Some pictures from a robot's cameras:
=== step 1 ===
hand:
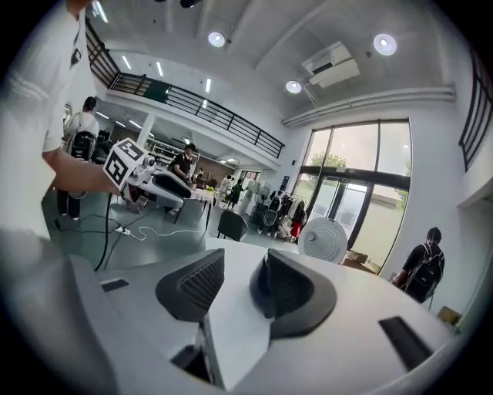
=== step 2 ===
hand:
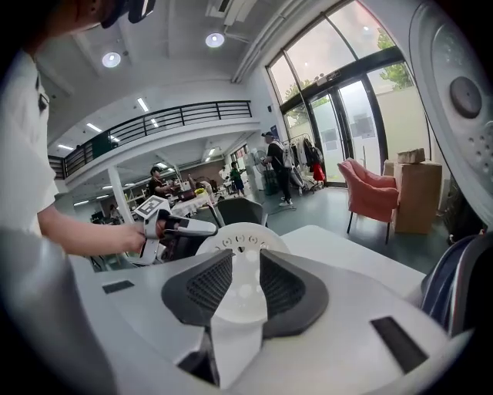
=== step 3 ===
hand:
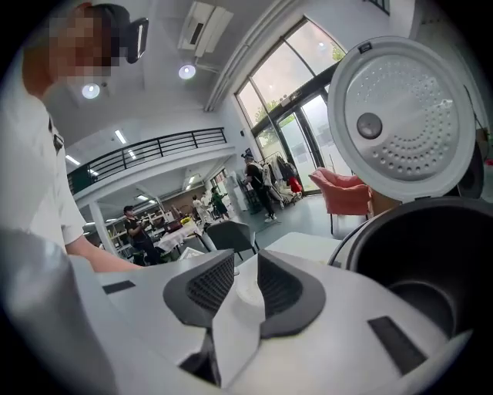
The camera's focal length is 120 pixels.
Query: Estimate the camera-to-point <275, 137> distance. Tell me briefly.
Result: 332 cm from the camera.
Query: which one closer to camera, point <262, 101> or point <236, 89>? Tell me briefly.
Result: Point <262, 101> sits closer.
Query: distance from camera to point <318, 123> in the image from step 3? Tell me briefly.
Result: 227 cm or so.
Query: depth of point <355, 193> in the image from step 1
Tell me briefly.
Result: Looks like 240 cm.
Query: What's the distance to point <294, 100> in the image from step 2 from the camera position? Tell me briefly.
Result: It's roughly 268 cm from the lens.
